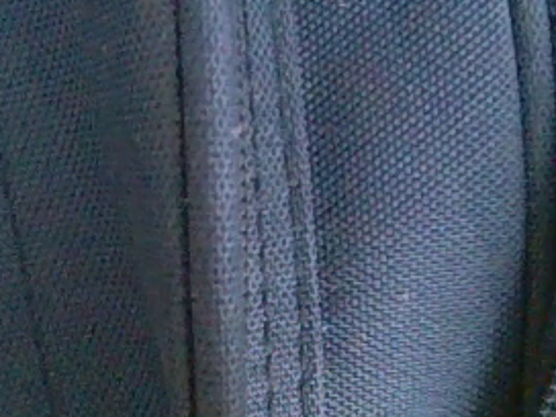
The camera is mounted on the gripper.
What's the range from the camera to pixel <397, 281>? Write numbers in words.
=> Eleven centimetres
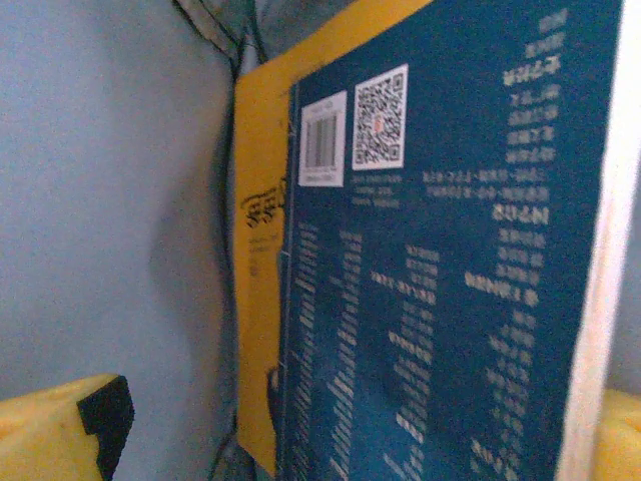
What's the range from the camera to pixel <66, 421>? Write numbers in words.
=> Seven centimetres
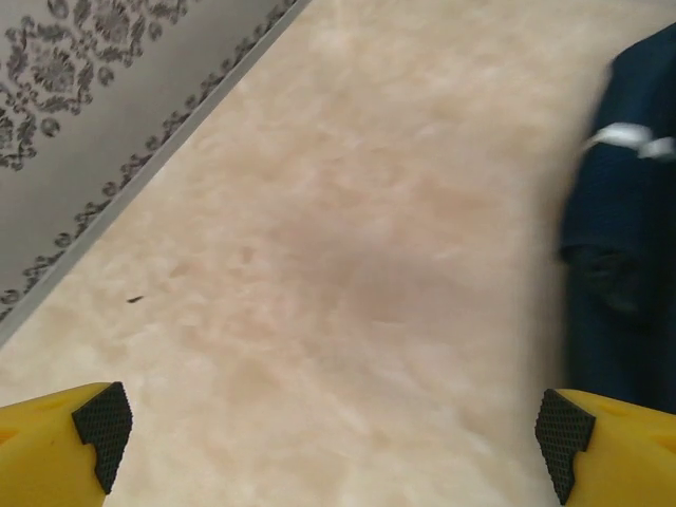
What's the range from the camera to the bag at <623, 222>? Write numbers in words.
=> Twenty-two centimetres
